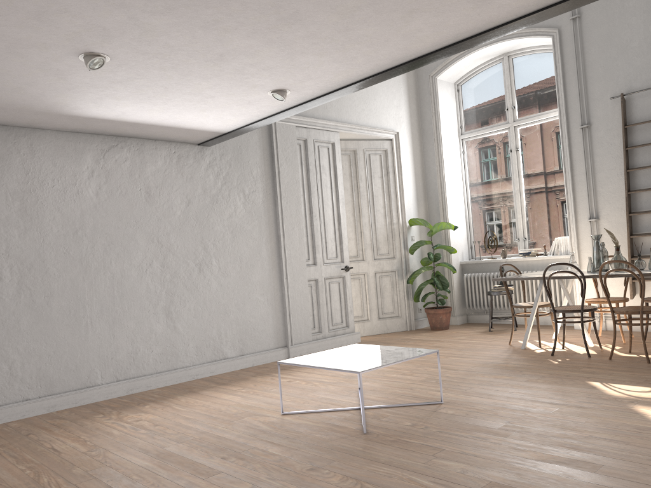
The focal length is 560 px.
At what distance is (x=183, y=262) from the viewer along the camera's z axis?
582cm

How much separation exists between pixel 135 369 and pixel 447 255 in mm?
4917

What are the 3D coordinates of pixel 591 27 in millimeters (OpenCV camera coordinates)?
(3239, -2702, 6862)

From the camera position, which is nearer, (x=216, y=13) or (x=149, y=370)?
(x=216, y=13)

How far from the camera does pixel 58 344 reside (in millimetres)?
4938

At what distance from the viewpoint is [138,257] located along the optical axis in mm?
5495

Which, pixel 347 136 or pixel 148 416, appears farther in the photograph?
pixel 347 136

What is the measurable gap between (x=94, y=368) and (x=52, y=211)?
1.47 metres

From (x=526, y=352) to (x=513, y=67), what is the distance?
4.42 meters

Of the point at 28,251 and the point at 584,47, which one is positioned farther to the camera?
the point at 584,47

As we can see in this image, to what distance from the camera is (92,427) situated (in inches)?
167

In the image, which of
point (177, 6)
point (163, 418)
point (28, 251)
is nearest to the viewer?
point (177, 6)

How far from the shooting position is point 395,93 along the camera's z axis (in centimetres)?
839

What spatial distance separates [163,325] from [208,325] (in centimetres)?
51

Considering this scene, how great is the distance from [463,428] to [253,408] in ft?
5.53

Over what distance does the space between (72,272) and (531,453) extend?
405cm

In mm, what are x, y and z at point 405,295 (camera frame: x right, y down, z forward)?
(1173, 676, 8225)

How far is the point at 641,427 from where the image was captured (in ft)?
10.8

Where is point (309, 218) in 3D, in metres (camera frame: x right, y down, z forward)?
(-0.20, -0.38, 7.10)

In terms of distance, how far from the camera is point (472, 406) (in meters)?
3.99

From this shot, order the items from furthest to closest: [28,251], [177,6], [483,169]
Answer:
1. [483,169]
2. [28,251]
3. [177,6]

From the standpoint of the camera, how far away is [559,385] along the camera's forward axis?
4400mm

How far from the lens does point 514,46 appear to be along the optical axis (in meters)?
7.92
